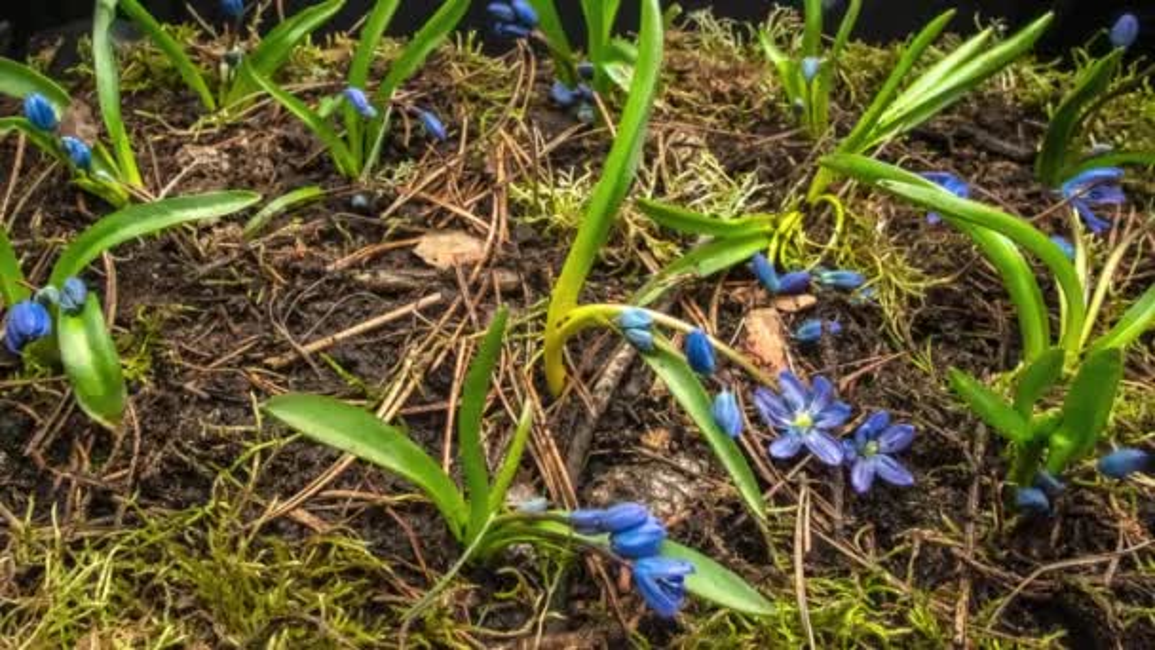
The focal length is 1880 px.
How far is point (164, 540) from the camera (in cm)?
51.3
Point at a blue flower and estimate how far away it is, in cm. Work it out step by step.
Location: (804, 417)
Edges: (758, 388), (842, 453)
Size in pixels = √((842 - 758)² + (453 - 388)²) = 106 px
Physical size ≈ 3.0 cm
Depth = focal length · physical size / size in pixels = 1880 · 3.0 / 106 = 53.2 cm
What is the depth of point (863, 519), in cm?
53.3
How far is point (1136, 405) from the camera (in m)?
0.56
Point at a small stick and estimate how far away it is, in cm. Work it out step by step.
Location: (354, 331)
Edges: (266, 365), (441, 297)
Size in pixels = √((441 - 266)² + (365 - 297)²) = 188 px
Physical size ≈ 5.6 cm
Depth = focal length · physical size / size in pixels = 1880 · 5.6 / 188 = 56.0 cm
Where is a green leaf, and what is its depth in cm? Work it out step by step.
Location: (475, 420)
Edges: (468, 542), (500, 308)
Size in pixels = √((500 - 468)² + (542 - 308)²) = 236 px
Physical size ≈ 6.1 cm
Depth = focal length · physical size / size in pixels = 1880 · 6.1 / 236 = 48.6 cm
